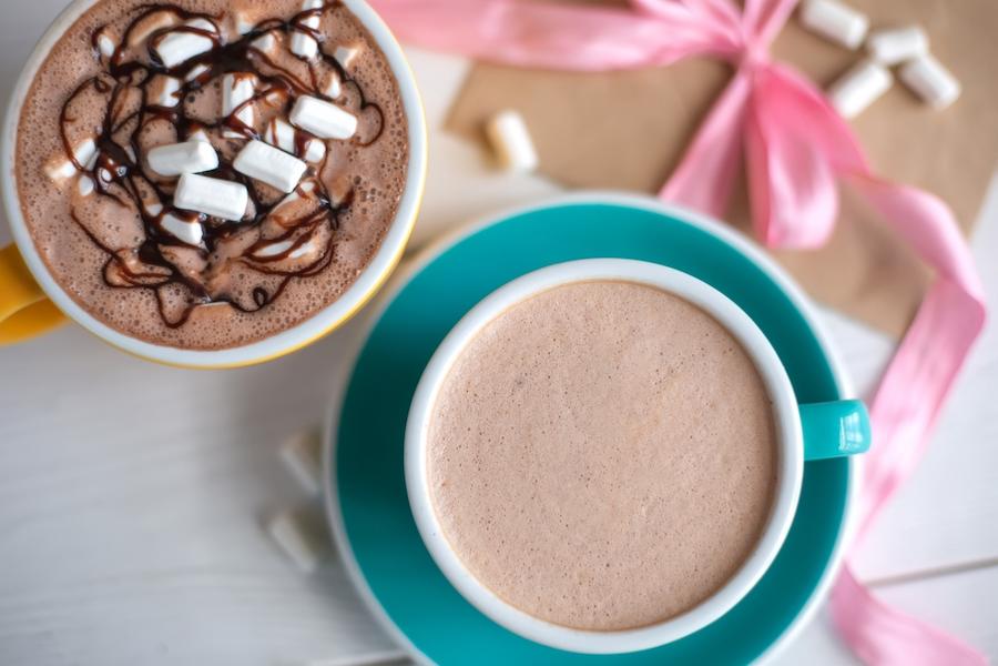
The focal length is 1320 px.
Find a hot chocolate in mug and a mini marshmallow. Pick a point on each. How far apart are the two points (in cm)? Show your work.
Hot chocolate in mug: pixel (787, 422), depth ~ 32.8 cm
Mini marshmallow: pixel (212, 197), depth ~ 32.2 cm
Difference across the image ~ 15.2 cm
Depth difference = 32.8 - 32.2 = 0.6 cm
Distance = sqrt(difference across the image**2 + depth difference**2) = sqrt(15.2**2 + 0.6**2) = 15.2 cm
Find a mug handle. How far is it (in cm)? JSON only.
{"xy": [834, 429], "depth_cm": 33.4}
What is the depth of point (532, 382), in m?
0.34
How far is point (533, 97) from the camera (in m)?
0.41
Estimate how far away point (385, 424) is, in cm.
37.2
